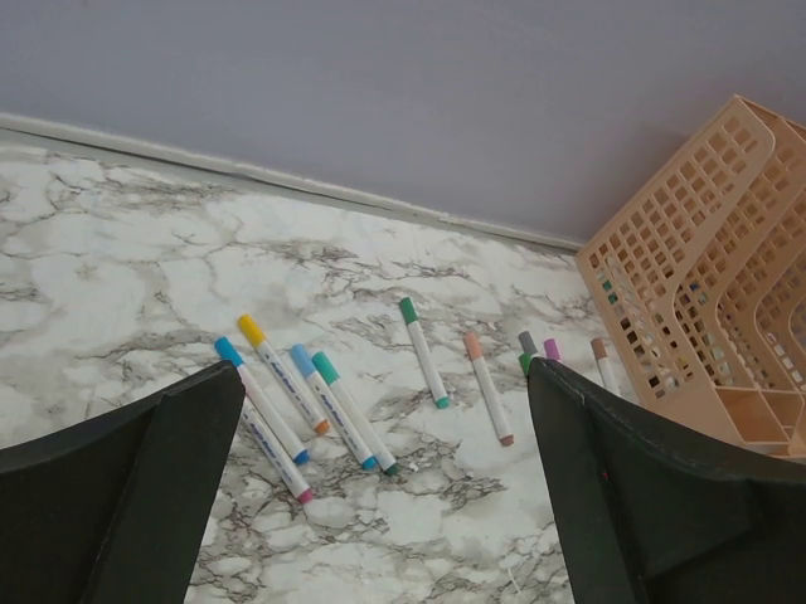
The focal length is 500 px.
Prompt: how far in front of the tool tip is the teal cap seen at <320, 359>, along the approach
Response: Looks like 6.5 inches.

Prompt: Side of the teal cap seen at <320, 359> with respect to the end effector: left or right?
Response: Left for the teal cap seen at <320, 359>.

